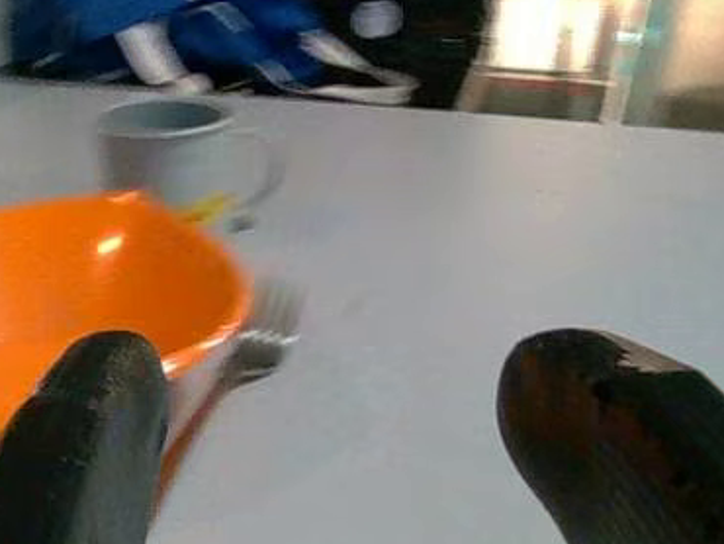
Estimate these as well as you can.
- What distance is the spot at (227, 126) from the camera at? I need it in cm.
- That's 44.5cm.
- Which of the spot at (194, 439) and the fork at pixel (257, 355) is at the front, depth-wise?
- The closer one is the spot at (194, 439).
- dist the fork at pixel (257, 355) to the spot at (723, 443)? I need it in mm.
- My estimate is 288mm.
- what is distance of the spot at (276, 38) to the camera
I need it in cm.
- Depth: 93.8cm.
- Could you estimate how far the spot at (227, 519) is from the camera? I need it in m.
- The depth is 0.263m.
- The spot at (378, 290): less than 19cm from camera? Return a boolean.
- false
